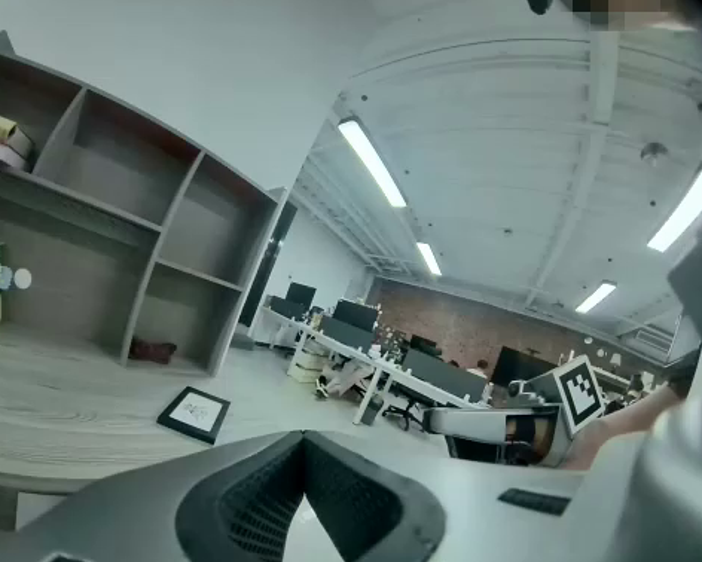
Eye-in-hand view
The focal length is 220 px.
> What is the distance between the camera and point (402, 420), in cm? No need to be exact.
293 centimeters
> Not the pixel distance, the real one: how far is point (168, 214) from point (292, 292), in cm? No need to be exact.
334 centimeters
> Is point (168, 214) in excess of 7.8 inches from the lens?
yep
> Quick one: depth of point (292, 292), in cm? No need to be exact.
366 centimeters
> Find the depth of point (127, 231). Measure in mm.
392 millimeters
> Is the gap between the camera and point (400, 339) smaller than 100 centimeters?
nope
